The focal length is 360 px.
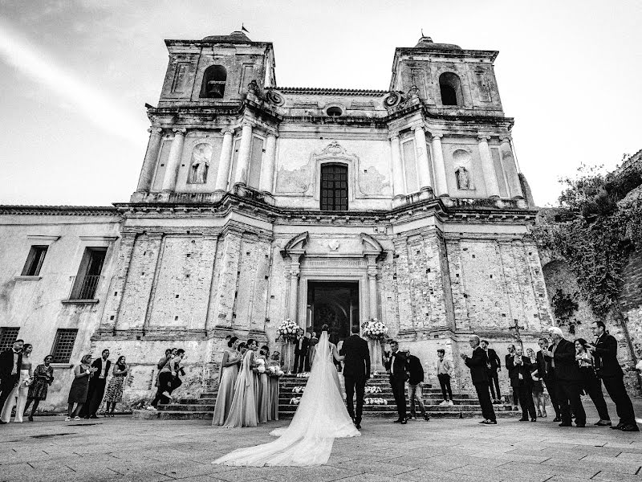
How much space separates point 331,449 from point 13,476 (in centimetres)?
321

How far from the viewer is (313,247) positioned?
16027mm

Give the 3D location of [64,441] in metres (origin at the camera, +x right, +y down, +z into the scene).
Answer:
(-3.89, 3.04, 5.53)

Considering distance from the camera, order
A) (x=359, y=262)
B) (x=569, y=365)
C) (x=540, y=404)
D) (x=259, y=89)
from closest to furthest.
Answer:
(x=569, y=365)
(x=540, y=404)
(x=359, y=262)
(x=259, y=89)

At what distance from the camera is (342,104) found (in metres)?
19.9

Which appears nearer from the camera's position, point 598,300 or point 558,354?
point 558,354

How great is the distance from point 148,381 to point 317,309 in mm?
7735

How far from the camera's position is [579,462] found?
3.69m

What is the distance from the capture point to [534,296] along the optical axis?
14.7m

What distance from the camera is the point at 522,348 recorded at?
13470 millimetres

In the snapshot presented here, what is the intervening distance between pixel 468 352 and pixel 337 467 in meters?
11.9

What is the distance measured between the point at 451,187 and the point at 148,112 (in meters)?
15.5

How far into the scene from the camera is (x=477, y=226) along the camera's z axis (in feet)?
52.3

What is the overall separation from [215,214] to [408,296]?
9017 millimetres

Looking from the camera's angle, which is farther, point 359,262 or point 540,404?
point 359,262

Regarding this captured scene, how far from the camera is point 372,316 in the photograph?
14745 mm

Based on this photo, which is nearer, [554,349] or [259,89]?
[554,349]

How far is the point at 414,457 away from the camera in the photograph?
4.04 meters

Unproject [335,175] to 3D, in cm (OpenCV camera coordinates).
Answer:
(72, -331, 1811)

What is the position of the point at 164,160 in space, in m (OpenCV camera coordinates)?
(-7.60, -3.93, 17.63)

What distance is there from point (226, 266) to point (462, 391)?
10.0 metres

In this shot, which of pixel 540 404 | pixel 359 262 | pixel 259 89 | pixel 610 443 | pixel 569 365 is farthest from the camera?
pixel 259 89

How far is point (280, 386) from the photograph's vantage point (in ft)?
38.8
